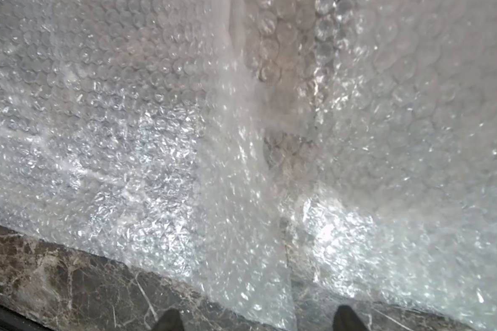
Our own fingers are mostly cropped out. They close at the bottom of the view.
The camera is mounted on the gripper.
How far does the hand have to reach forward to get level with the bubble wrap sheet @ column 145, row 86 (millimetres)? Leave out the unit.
142

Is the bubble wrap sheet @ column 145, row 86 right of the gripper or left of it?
left

